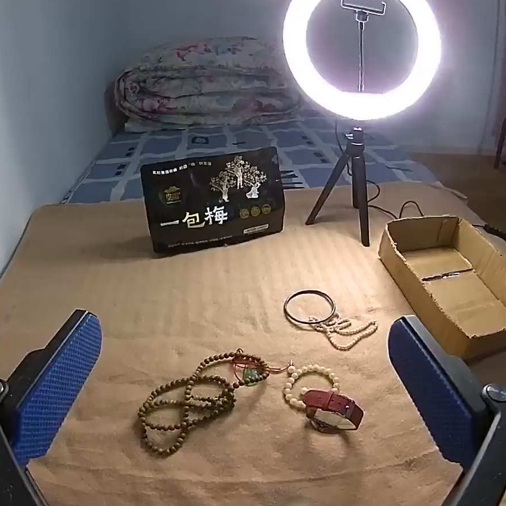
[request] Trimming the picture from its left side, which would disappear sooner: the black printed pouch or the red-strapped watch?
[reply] the black printed pouch
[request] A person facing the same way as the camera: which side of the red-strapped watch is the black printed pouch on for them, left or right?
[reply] left
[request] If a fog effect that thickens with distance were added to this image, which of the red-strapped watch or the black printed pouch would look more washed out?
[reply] the black printed pouch
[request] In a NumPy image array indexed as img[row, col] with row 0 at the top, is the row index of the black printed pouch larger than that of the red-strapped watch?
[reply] no
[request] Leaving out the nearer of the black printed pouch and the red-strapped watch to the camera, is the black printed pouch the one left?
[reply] yes
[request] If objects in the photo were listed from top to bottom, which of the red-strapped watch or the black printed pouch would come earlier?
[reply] the black printed pouch
